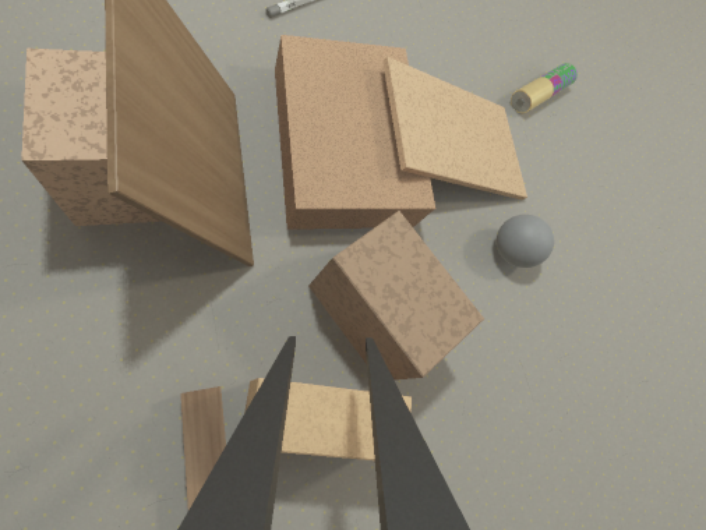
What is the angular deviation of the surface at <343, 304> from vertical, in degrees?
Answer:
about 0 deg
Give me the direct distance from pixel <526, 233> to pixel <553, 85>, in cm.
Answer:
about 16.5cm
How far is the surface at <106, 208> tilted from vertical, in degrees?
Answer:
about 0 deg
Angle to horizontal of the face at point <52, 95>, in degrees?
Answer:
about 0 deg
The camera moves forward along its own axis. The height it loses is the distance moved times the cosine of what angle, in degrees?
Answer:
about 23 deg
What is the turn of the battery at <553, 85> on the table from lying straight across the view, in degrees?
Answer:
about 37 deg
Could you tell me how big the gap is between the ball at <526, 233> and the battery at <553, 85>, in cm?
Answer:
about 11.0cm
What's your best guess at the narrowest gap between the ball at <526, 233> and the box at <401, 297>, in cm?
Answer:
about 7.8cm
